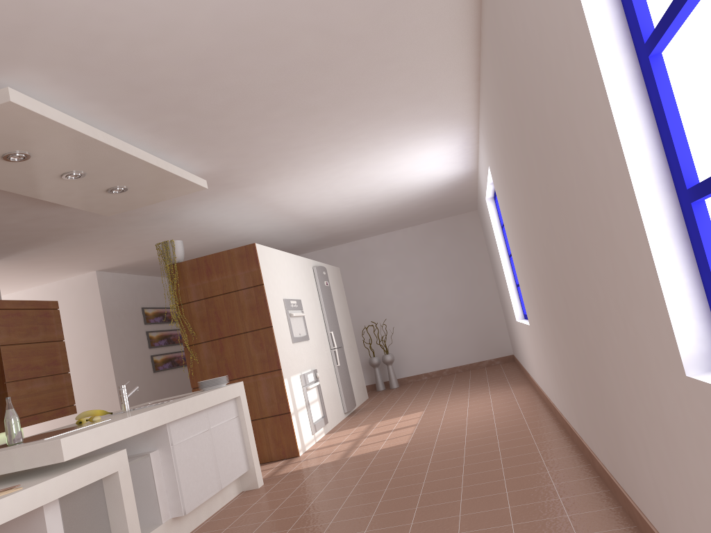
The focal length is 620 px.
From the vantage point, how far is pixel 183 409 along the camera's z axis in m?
3.79

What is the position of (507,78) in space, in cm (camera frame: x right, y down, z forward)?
(73, -91, 297)

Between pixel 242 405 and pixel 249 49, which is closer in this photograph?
pixel 249 49

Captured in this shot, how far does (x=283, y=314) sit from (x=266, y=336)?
465 mm

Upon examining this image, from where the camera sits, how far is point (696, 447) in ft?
4.61

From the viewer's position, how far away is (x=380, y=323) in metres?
10.2

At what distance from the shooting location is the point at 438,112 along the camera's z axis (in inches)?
189

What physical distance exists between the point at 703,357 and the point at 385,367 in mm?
8956

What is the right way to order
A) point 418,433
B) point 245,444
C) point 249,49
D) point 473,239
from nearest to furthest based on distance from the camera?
point 249,49 < point 245,444 < point 418,433 < point 473,239

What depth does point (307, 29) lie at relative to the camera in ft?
10.1

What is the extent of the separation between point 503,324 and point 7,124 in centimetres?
810

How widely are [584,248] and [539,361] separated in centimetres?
319

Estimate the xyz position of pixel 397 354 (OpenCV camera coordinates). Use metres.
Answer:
(0.69, 1.45, 10.15)

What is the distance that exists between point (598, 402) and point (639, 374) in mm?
917

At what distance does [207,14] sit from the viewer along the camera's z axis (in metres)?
2.76

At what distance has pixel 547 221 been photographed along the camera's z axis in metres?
2.81

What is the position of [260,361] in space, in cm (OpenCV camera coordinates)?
(-88, 87, 568)

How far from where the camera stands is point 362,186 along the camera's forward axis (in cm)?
665

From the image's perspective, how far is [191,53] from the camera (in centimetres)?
307

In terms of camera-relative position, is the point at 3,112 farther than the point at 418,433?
No

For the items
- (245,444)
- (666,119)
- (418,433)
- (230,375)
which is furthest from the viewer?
(230,375)

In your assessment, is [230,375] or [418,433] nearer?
[418,433]

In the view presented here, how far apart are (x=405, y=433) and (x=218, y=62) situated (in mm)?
3641
